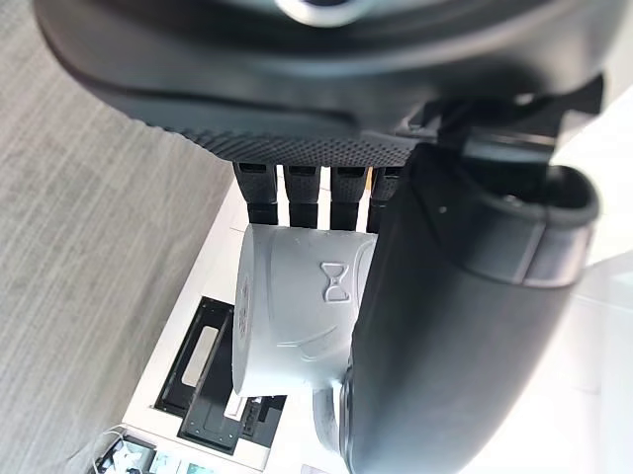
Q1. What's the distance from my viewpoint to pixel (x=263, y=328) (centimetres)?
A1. 10.8 cm

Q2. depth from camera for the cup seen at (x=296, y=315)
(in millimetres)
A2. 112 mm

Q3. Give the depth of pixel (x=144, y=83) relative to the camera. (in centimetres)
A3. 4.6 cm

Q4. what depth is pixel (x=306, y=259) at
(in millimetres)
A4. 124 mm

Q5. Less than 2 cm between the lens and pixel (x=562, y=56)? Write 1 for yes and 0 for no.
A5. 0

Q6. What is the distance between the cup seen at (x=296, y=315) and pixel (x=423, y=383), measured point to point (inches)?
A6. 2.6 in

